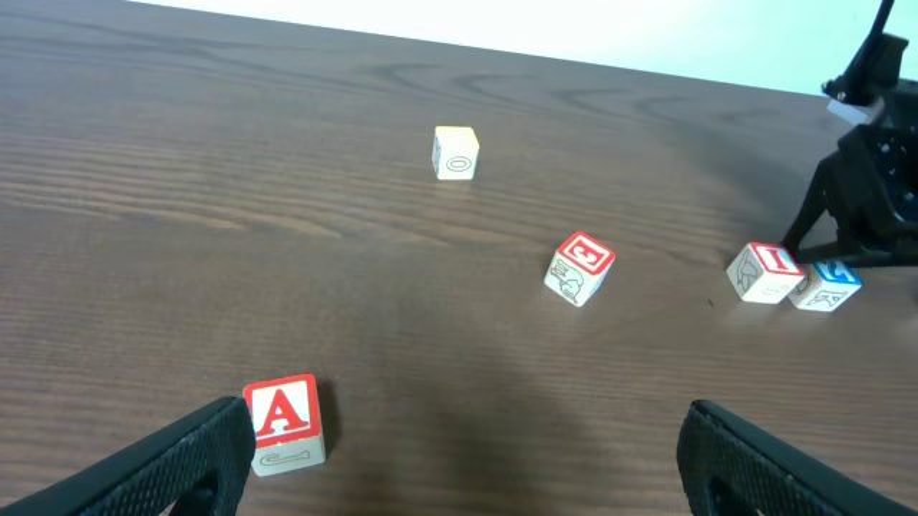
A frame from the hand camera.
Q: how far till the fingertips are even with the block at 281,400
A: That'd be 8.1cm.
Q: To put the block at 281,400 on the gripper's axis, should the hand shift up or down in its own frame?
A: Shift down.
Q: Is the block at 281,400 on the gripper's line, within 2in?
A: no
